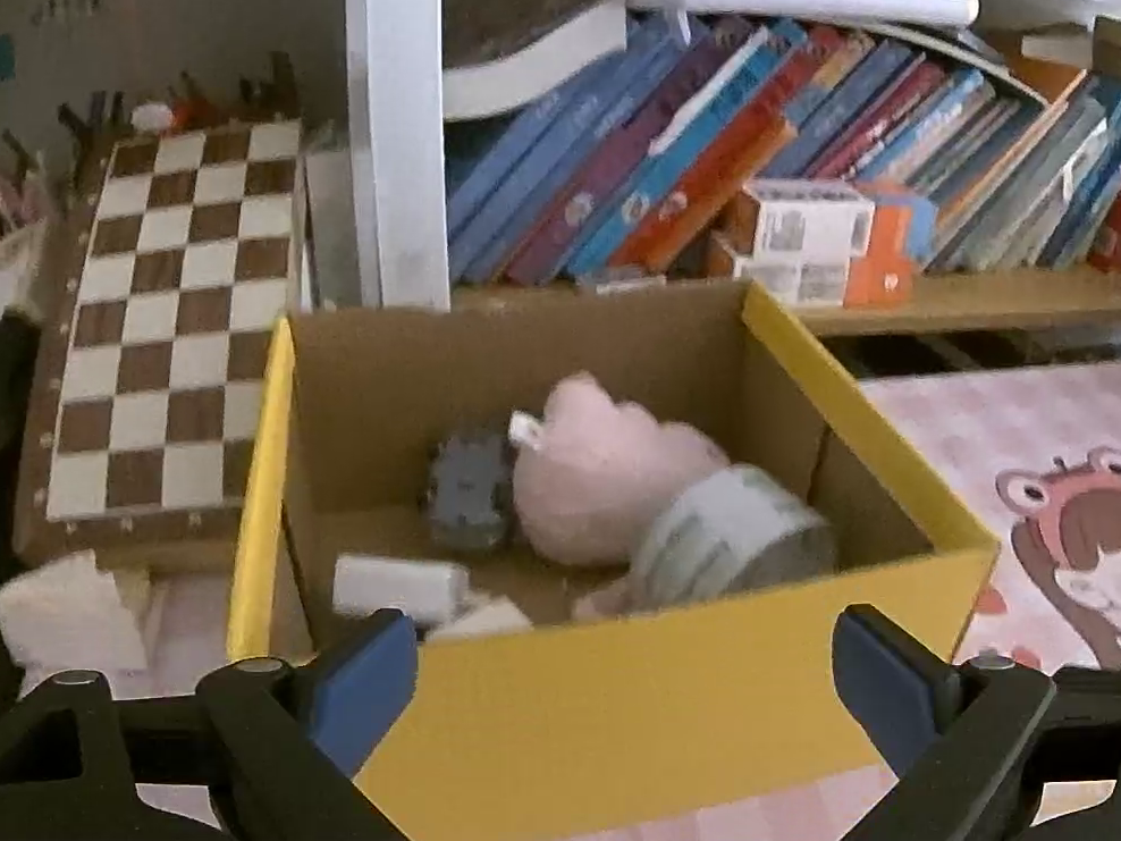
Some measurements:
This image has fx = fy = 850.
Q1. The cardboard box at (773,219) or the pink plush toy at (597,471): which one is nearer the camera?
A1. pink plush toy

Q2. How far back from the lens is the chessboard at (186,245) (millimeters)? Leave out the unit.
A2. 416

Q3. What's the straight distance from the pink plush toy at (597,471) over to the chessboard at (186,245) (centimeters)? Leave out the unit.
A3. 26.4

